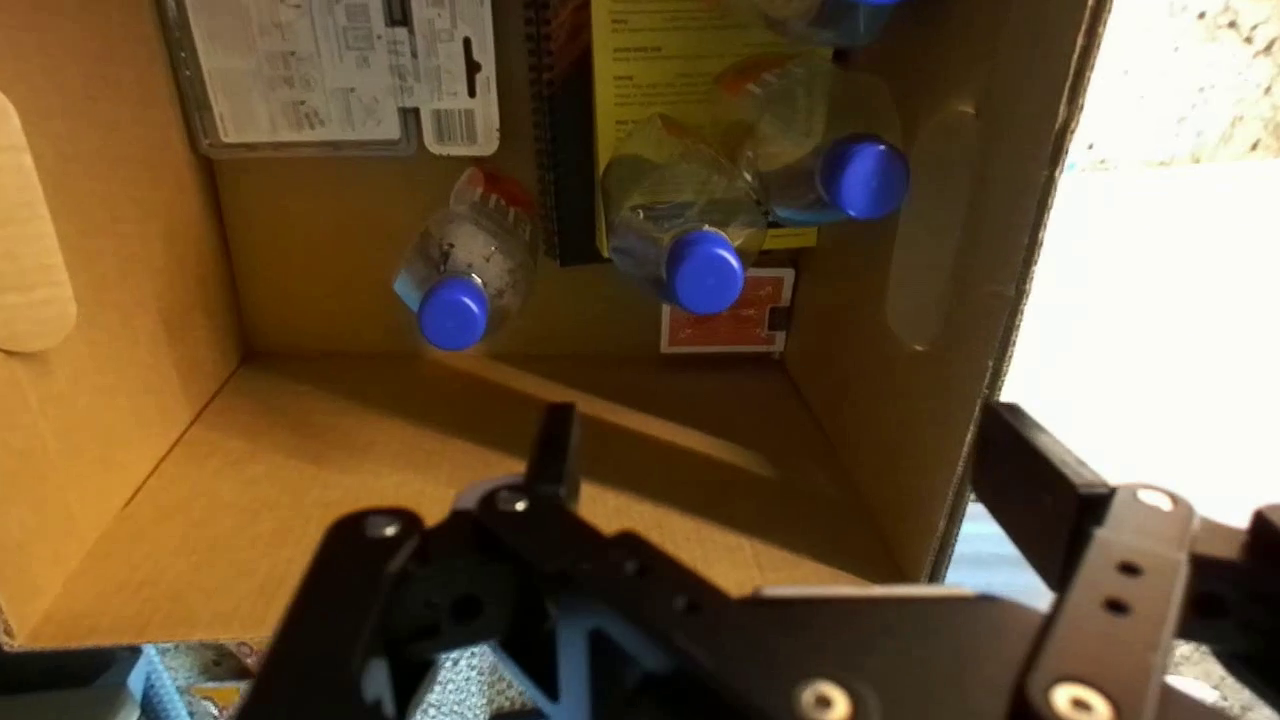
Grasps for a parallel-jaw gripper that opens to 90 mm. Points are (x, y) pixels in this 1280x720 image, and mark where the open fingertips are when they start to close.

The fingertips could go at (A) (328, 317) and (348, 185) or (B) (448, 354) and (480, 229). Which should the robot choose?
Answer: B

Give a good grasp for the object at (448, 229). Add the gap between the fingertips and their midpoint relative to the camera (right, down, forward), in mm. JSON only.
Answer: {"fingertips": [[402, 243], [495, 358]], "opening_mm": 71, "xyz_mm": [-93, -28, 352]}

